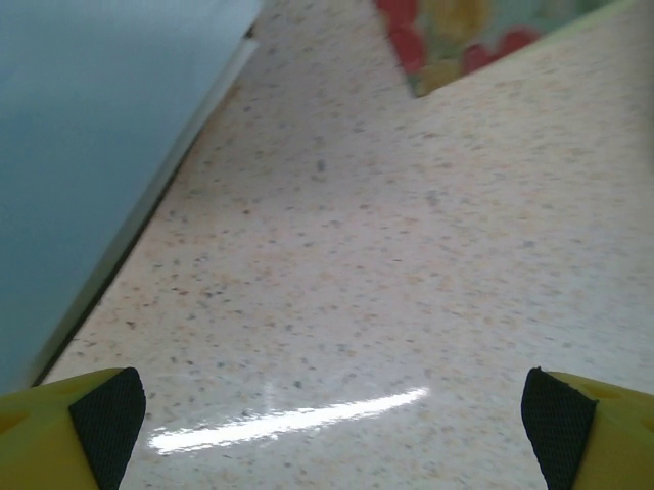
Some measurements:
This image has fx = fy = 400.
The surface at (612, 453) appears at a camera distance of 2.5 in.
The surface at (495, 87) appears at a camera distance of 8.6 in.
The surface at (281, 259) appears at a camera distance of 7.3 in.
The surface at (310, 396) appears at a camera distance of 7.6 in.
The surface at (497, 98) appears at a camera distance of 8.7 in.
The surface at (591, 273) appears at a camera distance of 10.0 in.
